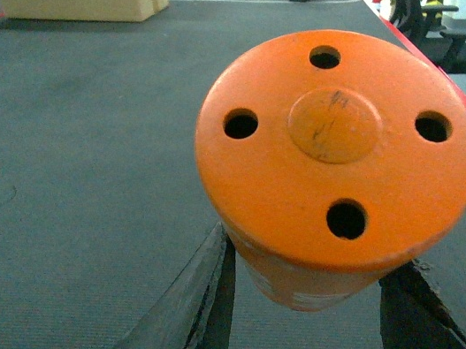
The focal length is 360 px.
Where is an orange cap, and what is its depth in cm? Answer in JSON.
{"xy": [337, 159], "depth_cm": 6.3}
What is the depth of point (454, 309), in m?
0.068
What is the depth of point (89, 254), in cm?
34.6
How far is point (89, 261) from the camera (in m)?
0.339
